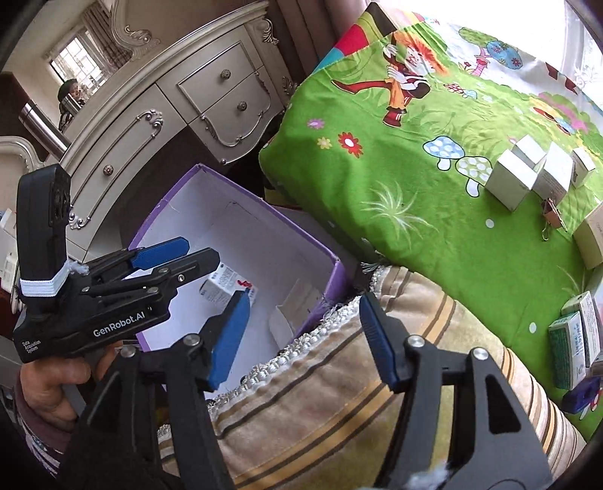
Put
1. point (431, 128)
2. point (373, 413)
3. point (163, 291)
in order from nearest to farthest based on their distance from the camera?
point (373, 413) → point (163, 291) → point (431, 128)

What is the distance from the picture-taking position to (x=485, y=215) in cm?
17.7

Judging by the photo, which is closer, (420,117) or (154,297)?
(154,297)

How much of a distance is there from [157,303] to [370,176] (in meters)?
0.225

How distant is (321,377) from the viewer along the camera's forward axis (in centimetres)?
11.0

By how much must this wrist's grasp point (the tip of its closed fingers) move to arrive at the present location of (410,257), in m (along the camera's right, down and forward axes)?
(0.092, -0.016, 0.058)

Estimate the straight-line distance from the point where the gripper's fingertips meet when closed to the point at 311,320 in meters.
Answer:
0.059

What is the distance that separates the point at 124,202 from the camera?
0.508 meters

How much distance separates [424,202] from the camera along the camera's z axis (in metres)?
0.204

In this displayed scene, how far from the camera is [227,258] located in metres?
0.376

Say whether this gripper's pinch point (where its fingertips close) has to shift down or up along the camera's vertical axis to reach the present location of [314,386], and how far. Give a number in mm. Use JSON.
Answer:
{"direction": "down", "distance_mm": 46}

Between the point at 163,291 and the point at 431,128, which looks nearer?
the point at 163,291

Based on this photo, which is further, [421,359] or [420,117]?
[420,117]

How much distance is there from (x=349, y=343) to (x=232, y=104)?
61.6 cm

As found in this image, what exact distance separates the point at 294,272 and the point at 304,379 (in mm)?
215

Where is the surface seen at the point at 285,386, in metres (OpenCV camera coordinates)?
(-0.011, 0.089, 0.113)

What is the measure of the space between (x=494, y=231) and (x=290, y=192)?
23.8 cm

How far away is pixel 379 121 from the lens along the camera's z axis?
27.2cm

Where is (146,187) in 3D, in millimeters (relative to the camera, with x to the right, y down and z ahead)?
(-431, -125, 512)

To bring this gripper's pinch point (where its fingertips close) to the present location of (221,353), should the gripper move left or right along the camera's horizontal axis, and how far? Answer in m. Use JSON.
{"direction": "left", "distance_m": 0.032}

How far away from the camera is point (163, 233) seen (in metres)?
0.353

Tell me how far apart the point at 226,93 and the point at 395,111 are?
441mm

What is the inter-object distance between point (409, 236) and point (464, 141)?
0.523 ft

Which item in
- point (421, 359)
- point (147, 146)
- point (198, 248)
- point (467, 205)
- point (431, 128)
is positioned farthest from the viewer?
point (147, 146)

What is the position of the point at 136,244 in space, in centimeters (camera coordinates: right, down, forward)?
(-28.4, 1.8, 31.5)

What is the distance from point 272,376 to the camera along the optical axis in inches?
4.96

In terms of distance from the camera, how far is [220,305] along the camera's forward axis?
32.9 cm
